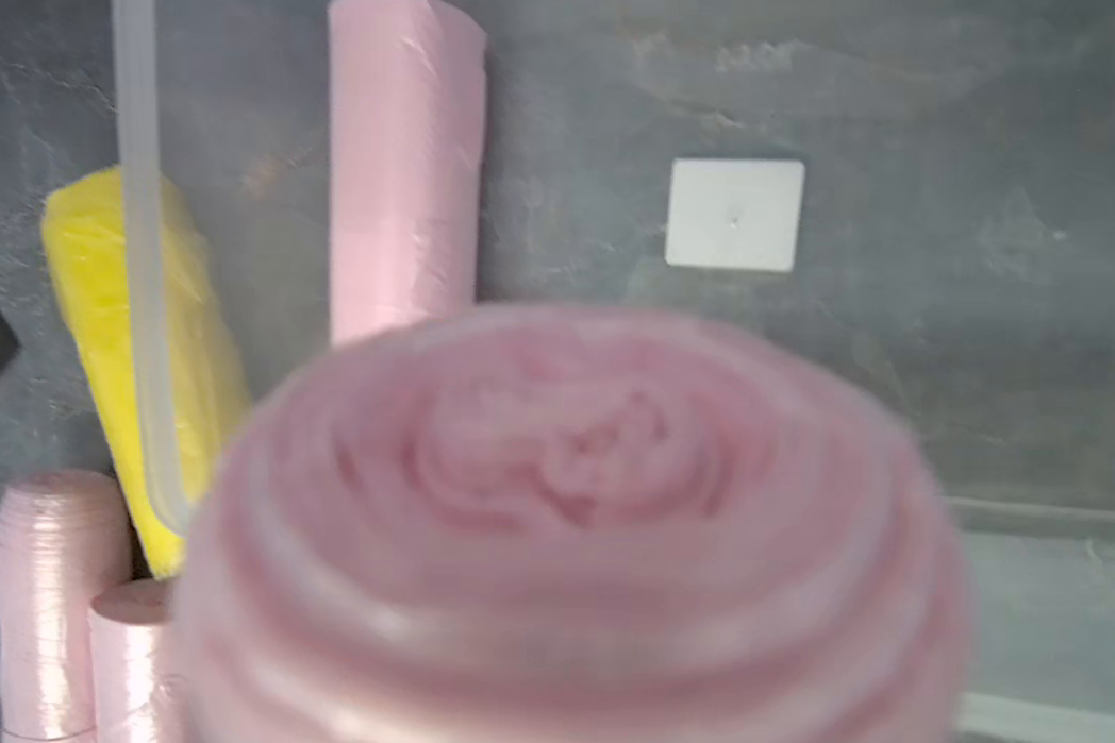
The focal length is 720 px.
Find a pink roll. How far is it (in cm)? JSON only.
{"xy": [403, 43], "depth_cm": 20.6}
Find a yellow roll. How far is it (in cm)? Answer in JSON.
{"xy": [84, 210], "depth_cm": 25.2}
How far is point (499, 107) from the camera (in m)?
0.24
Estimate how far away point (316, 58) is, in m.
0.26
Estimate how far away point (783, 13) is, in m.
0.21
